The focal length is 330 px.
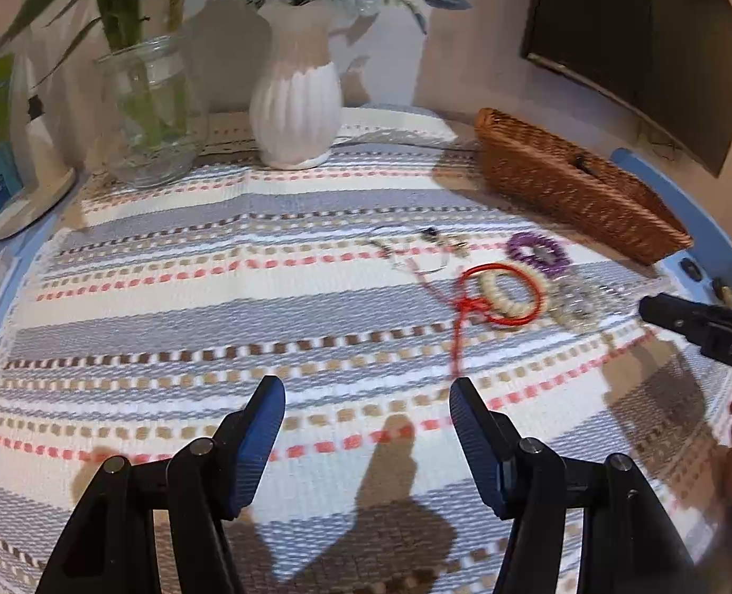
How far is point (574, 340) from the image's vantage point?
7.39 inches

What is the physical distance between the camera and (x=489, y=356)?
0.173 metres

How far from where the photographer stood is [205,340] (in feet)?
0.523

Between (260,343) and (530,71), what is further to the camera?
(530,71)

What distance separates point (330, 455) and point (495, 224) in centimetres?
23.7

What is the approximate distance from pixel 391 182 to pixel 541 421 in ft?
0.805

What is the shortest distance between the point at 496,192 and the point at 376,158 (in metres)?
0.137

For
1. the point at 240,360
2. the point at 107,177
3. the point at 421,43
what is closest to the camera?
the point at 240,360

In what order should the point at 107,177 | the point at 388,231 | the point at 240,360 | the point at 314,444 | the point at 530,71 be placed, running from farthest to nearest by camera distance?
the point at 530,71 → the point at 107,177 → the point at 388,231 → the point at 240,360 → the point at 314,444

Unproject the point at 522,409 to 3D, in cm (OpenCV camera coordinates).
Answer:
(8.3, 6.0, 15.1)

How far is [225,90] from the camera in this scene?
1.081ft

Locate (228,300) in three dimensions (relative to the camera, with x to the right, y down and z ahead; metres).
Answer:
(-0.081, 0.002, 0.180)

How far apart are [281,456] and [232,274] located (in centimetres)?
11.9

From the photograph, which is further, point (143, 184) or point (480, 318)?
point (143, 184)

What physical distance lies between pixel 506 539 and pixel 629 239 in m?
0.323

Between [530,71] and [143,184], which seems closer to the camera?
[143,184]

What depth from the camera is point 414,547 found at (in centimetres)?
10.2

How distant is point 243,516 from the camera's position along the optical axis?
0.103 meters

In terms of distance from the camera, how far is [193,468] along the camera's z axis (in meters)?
0.061

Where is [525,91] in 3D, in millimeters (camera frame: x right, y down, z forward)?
(261, -341, 410)

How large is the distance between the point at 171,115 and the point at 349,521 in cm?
36.0

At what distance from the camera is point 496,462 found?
0.216ft

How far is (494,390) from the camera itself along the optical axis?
0.518 ft
